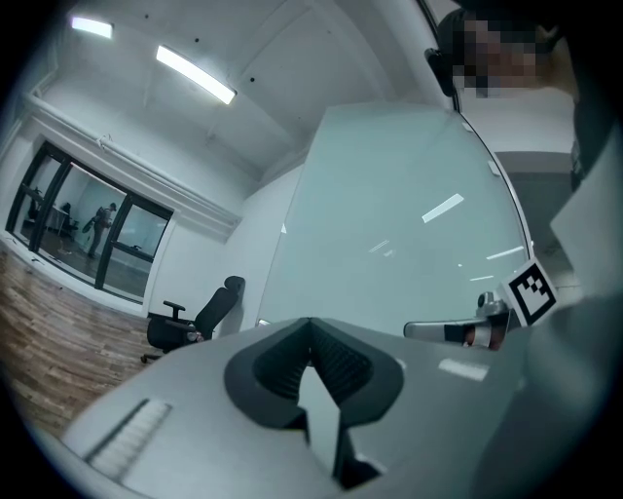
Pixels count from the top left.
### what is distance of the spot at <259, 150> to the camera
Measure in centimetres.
218.0 centimetres.

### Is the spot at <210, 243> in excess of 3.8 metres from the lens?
No.

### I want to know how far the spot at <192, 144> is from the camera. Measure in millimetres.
1600 millimetres.

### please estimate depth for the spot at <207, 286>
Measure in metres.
1.927 metres.

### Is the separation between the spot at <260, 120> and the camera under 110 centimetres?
No.

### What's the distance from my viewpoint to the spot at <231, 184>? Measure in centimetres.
217.2 centimetres.

